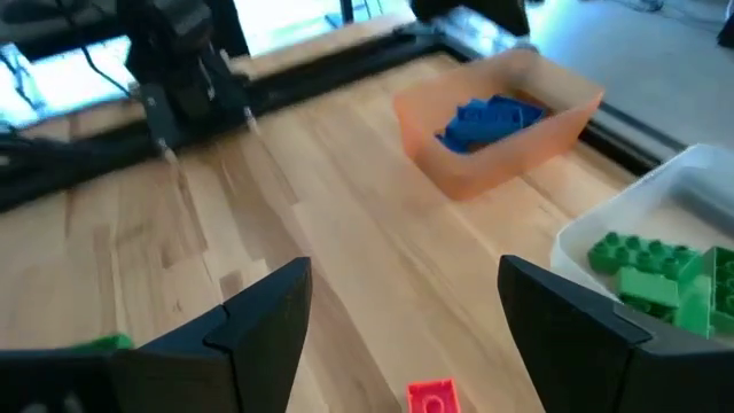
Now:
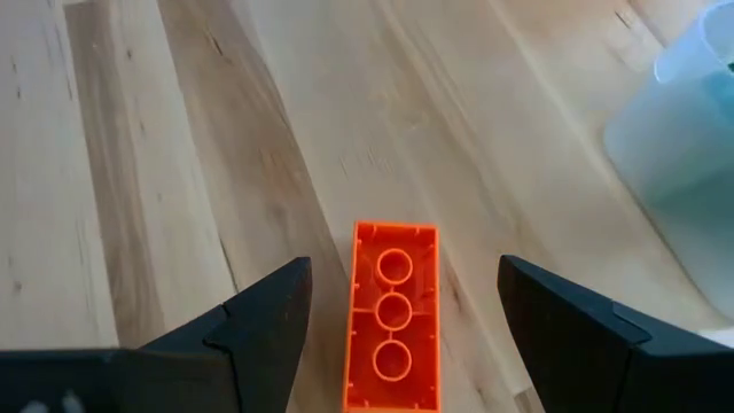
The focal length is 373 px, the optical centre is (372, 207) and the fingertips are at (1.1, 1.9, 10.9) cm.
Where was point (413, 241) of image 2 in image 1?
[442, 389]
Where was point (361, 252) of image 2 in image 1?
[413, 402]
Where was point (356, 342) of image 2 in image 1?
out of view
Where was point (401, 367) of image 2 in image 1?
out of view
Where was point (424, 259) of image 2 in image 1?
[450, 399]
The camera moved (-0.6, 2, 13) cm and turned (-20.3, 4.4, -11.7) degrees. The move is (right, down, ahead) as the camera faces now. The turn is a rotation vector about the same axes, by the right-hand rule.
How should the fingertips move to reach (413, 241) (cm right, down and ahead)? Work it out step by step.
Same point in image 1: (442, 389)
Lens distortion: small
Without the rotation = (442, 389) rotated by (20.3, -4.4, 11.7) degrees = (386, 250)
Disparity in x = 386 − 413 = -27 px
Pixels from centre = 386 − 372 = 14 px
Depth = (focal length × move right − pixels from centre × move ahead) / disparity = (373 × (-0.6) − 14 × 13) / (-27) = (-223.8 − 182) / (-27) = -405.8 / (-27) = 15.0 cm
Right of the camera = (x − centre x) × depth / focal length = (413 − 372) × 15.0 / 373 = 1.6 cm
Down from the camera = (y − centre y) × depth / focal length = (241 − 207) × 15.0 / 373 = 1.4 cm
From the fingertips = (right, down, depth) − fingertips = (1.6, 1.4, 15.0) − (1.1, 1.9, 10.9) = (0.5, -0.5, 4.1) cm
If I closed now, would that point be between the fingertips? no
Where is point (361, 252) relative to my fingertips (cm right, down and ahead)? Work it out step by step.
Same point in image 1: (413, 402)
Lens distortion: small
Without the rotation = (413, 402) rotated by (20.3, -4.4, 11.7) degrees = (358, 256)
Disparity in y = 256 − 252 = 4 px, too small to triangulate
Depth ≈ 13.9 cm
Right of the camera = (x − centre x) × depth / focal length = (361 − 372) × 13.9 / 373 = -0.4 cm
Down from the camera = (y − centre y) × depth / focal length = (252 − 207) × 13.9 / 373 = 1.7 cm
From the fingertips = (right, down, depth) − fingertips = (-0.4, 1.7, 13.9) − (1.1, 1.9, 10.9) = (-1.5, -0.2, 3.0) cm
If I closed now, would that point be between the fingertips? no
